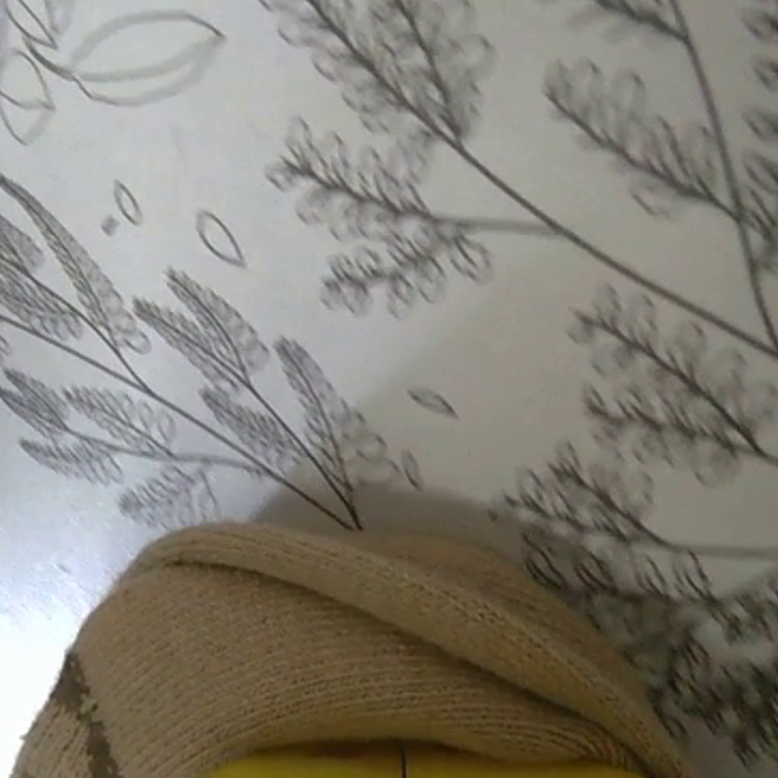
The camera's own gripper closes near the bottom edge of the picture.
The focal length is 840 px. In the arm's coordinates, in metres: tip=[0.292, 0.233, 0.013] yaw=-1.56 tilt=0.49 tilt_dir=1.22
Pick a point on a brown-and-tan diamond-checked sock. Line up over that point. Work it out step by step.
Brown-and-tan diamond-checked sock: pixel (242, 638)
Going straight down, the gripper lands at: (418, 720)
Gap right in the image ≈ -0.010 m
Gap up in the image ≈ 0.017 m
Image right, in the arm's axes = (cos(yaw), sin(yaw)) = (cos(-1.56), sin(-1.56)) = (0.011, -1.000)
Image up, in the arm's axes = (-sin(yaw), cos(yaw)) = (1.000, 0.011)
Move = gap right × image right + gap up × image up = -0.010 × (0.011, -1.000) + 0.017 × (1.000, 0.011) = (0.017, 0.010) m
Target = tip + move = (0.292, 0.233) + (0.017, 0.010) = (0.309, 0.243) m
Length of the move = √(0.017² + 0.010²) = 0.01972 m
Lined up before moving (within 0.02 m)? 0.01972 < 0.02, so yes
